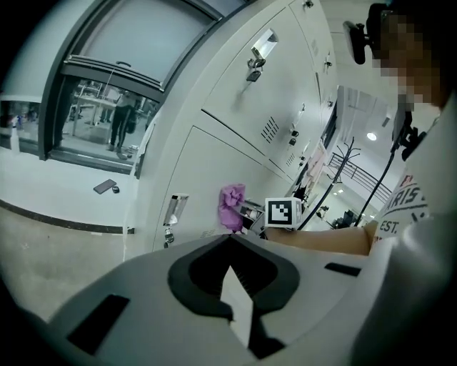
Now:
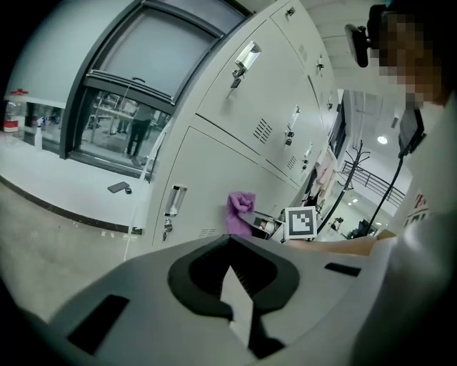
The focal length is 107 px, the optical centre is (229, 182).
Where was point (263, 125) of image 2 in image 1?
[271, 124]
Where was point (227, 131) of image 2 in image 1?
[235, 131]
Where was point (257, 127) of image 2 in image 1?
[265, 126]
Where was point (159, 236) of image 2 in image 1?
[160, 245]
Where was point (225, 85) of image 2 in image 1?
[237, 77]
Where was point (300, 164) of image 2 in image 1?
[297, 161]
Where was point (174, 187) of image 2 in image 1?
[175, 196]
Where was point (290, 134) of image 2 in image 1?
[294, 133]
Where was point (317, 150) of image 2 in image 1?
[313, 146]
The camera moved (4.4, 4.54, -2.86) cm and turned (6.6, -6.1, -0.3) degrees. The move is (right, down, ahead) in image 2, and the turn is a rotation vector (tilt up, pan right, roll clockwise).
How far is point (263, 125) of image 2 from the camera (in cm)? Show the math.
Same point in image 1: (271, 124)
Lens distortion: too large to triangulate
Estimated depth ≈ 31.5 cm
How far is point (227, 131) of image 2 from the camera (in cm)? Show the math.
Same point in image 1: (235, 131)
Lens distortion: small
With the camera's turn undone = (235, 131) rotated by (-6.6, 6.1, 0.3) degrees = (246, 145)
Disparity in x = 246 − 227 = 19 px
Pixels from centre = 246 − 229 = 17 px
Depth = (focal length × move right − pixels from centre × move ahead) / disparity = (107 × 4.4 − 17 × (-2.86)) / 19 = (470.8 − (-48.62)) / 19 = 519.42 / 19 = 27.3 cm
